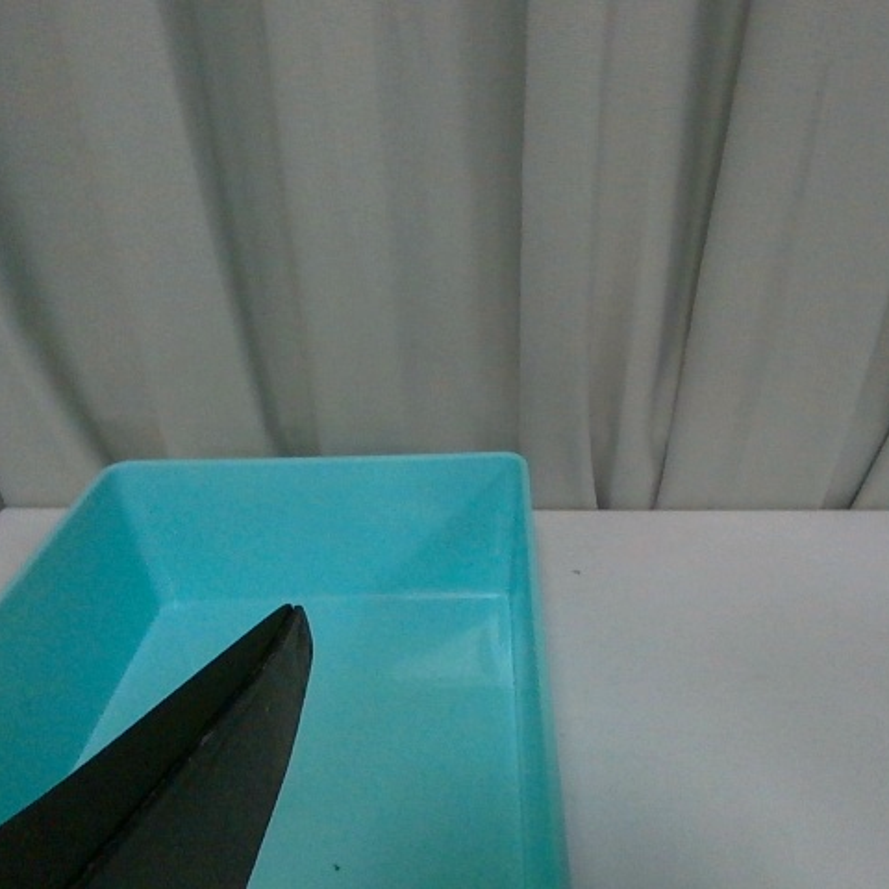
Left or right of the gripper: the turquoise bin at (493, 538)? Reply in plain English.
Left, as far as I can tell.
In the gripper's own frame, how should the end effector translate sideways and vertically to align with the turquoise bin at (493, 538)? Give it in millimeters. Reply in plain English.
Shift 30 mm left and 207 mm down.
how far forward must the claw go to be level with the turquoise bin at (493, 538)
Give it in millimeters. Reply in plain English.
Something like 298 mm.
